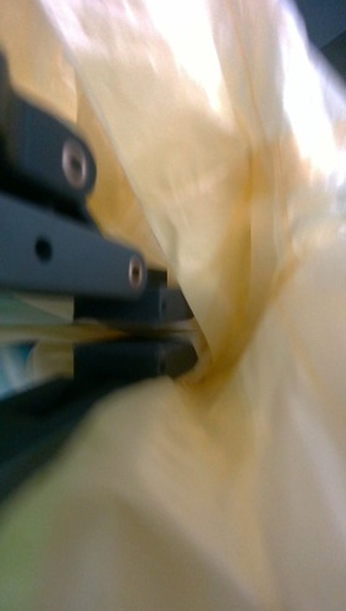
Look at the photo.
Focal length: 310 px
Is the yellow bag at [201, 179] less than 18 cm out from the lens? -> yes
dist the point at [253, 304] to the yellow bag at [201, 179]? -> 4.9 cm
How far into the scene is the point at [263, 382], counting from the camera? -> 9.1 cm
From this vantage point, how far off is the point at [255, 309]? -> 10.2 cm
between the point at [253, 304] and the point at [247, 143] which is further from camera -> the point at [247, 143]
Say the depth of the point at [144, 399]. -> 8.1 cm
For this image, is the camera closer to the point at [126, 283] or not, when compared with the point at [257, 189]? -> yes
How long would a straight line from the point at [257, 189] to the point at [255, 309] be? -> 4.8 cm
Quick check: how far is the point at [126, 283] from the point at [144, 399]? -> 3.2 cm
